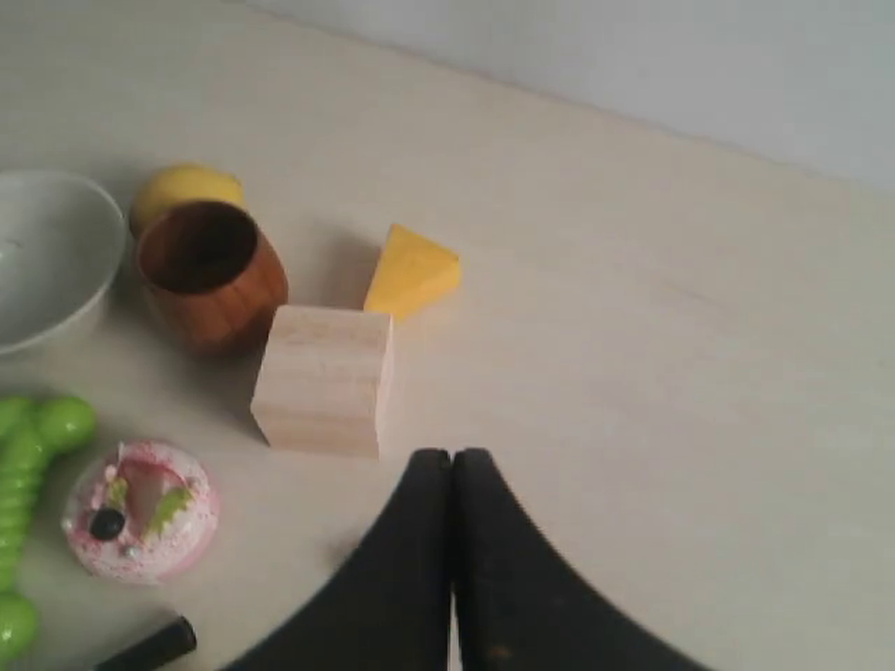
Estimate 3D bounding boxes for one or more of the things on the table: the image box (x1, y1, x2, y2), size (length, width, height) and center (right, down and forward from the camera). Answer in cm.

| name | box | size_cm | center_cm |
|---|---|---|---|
| pink toy donut | [62, 440, 220, 584] | [6.2, 6.0, 4.8] | [-14.4, 8.9, 34.1] |
| wooden block | [250, 306, 393, 457] | [6.3, 6.1, 5.8] | [-6.2, 2.8, 37.3] |

